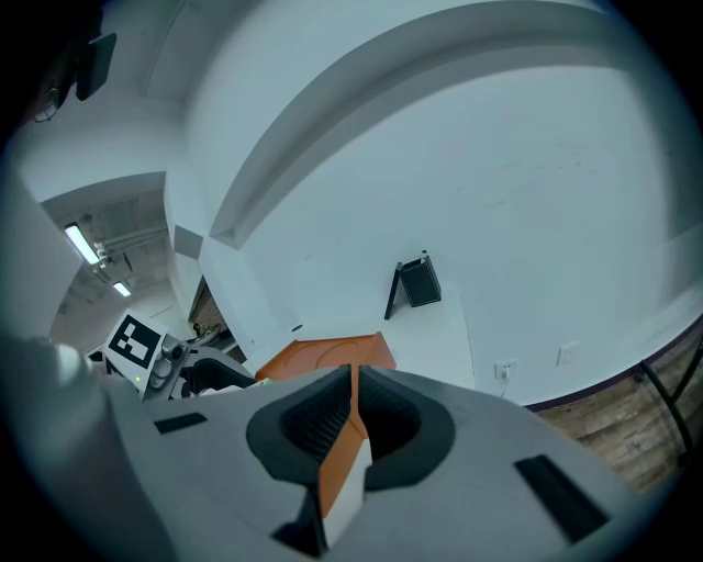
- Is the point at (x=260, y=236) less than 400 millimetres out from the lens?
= no
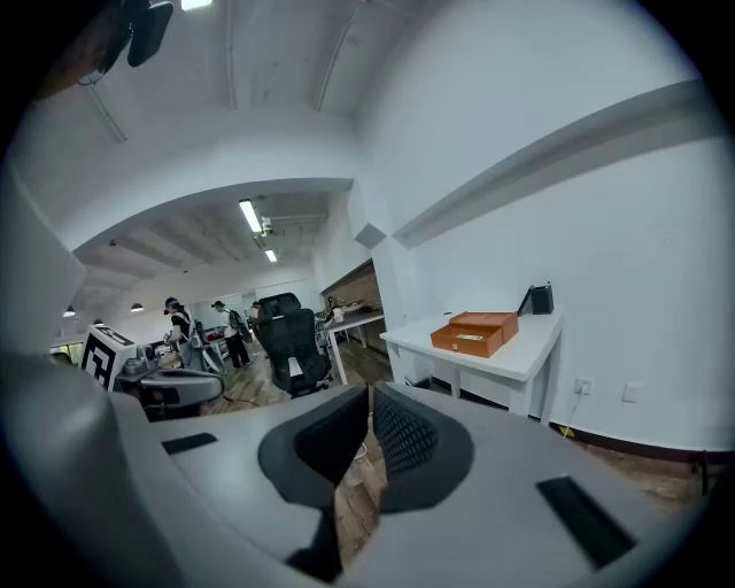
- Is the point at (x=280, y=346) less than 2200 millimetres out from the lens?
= yes
